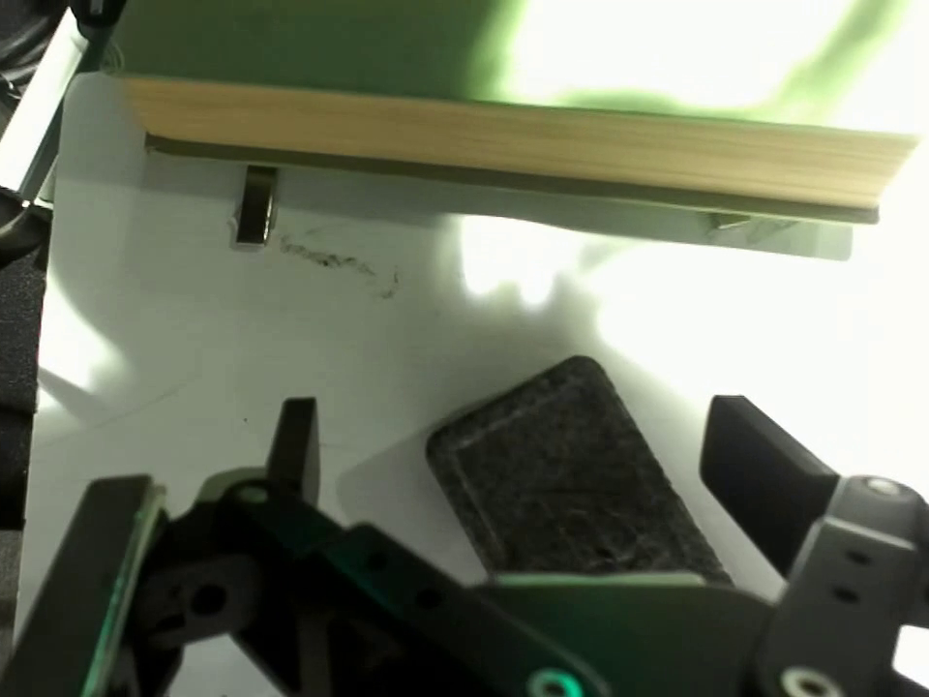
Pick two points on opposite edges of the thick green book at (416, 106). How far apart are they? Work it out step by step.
Physical size: about 20.3 cm
Endpoints: (135, 106), (912, 106)
Size in pixels = 912 - 135 = 777 px
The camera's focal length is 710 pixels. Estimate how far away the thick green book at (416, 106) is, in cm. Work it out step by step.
Depth = focal length * physical size / size in pixels = 710 * 20.3 / 777 = 18.5 cm
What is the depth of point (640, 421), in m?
0.21
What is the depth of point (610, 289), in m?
0.22
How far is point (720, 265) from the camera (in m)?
0.21
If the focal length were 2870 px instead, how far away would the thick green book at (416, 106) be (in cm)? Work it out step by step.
Depth = focal length * physical size / size in pixels = 2870 * 20.3 / 777 = 75.0 cm
